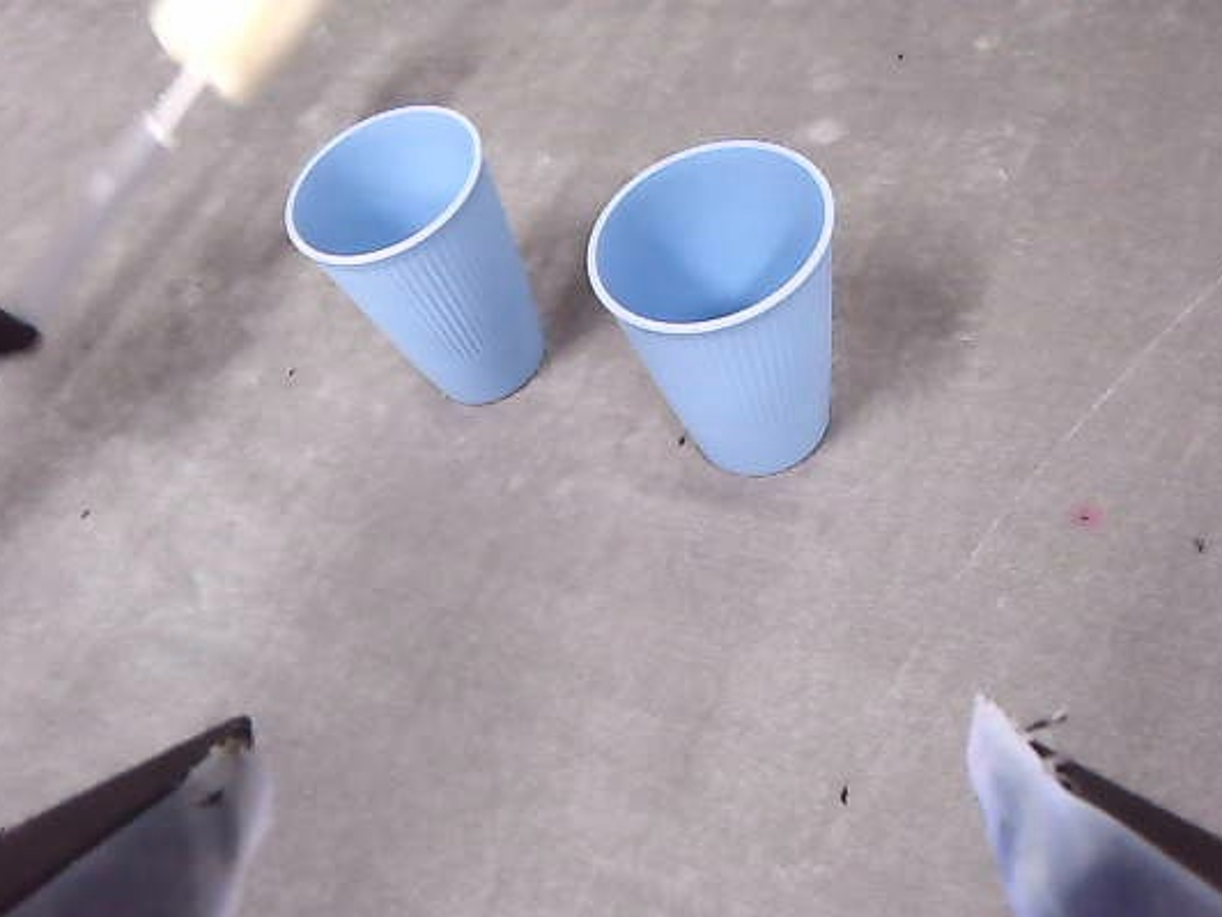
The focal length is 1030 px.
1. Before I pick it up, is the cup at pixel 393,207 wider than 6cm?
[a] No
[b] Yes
b
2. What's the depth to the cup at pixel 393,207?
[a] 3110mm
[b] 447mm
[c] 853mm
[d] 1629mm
b
